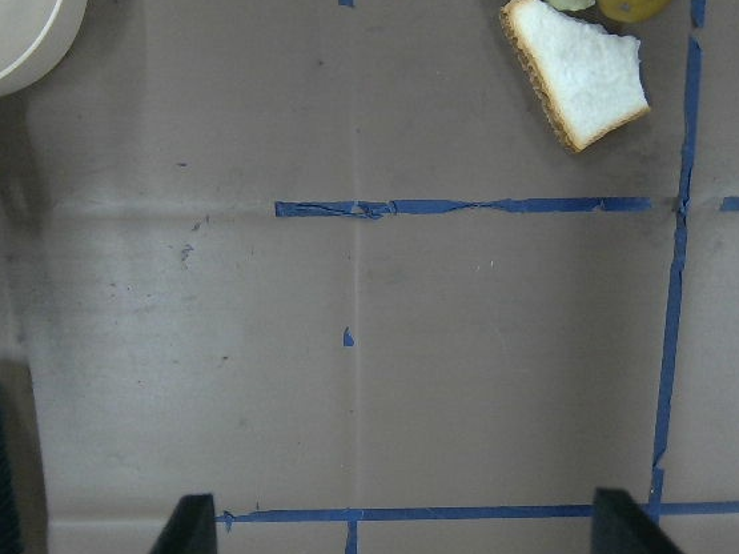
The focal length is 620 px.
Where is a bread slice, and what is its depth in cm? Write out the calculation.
Position in the image: (581, 68)
Endpoints: (531, 82), (624, 36)
Apparent size = √((624 − 531)² + (82 − 36)²) = 104 px
True size ≈ 6.5 cm
Distance = focal length × true size ÷ apparent size = 620 × 6.5 ÷ 104 = 38.8 cm
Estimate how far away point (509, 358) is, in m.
0.463
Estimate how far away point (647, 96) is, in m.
0.429
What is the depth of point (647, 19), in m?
0.419
